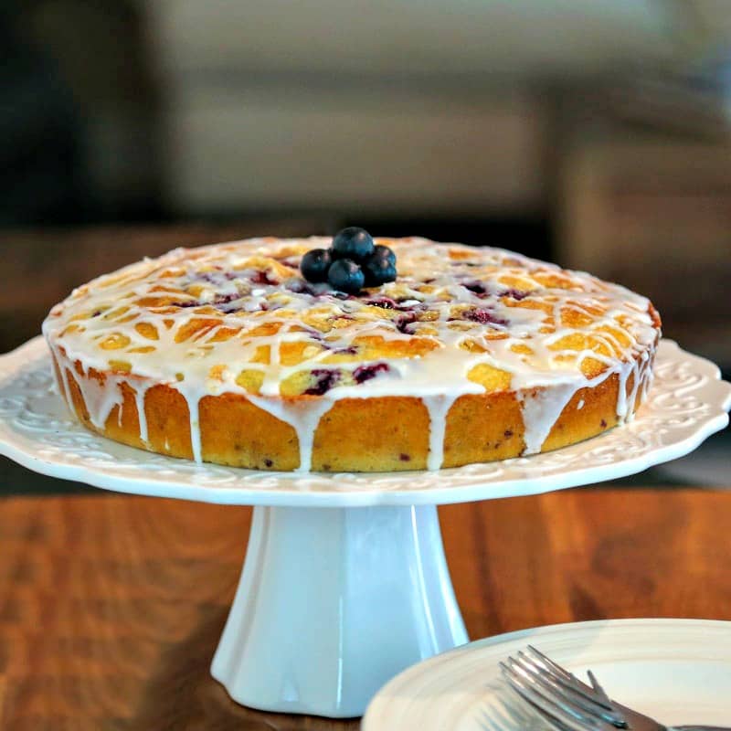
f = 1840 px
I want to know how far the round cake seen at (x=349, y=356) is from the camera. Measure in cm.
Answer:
68.0
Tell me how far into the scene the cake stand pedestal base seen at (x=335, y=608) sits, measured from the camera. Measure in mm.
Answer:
765
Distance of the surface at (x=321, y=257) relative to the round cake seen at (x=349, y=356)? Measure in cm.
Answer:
9.4
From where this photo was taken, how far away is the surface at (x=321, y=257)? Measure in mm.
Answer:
763
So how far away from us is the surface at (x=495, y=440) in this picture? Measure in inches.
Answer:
26.8
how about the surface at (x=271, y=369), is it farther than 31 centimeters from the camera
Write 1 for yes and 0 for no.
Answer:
1
